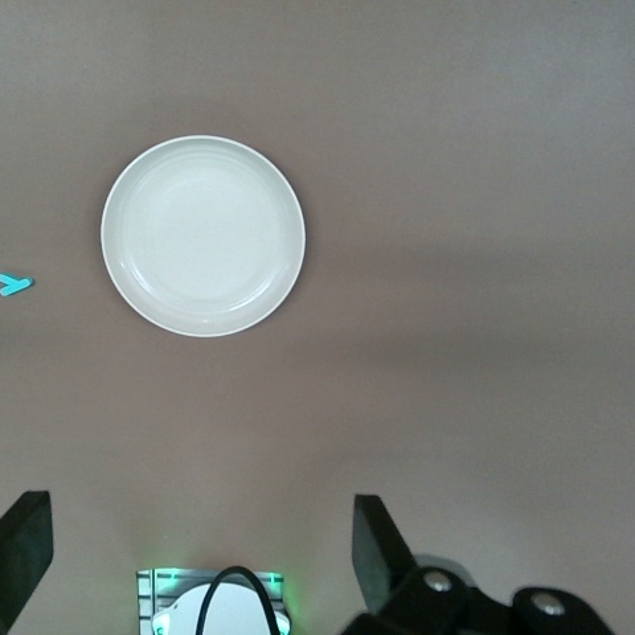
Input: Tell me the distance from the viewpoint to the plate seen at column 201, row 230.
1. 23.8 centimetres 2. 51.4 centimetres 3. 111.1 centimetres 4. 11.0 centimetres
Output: 2
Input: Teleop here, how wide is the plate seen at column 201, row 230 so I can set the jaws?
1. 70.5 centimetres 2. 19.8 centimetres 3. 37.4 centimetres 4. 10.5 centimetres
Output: 2
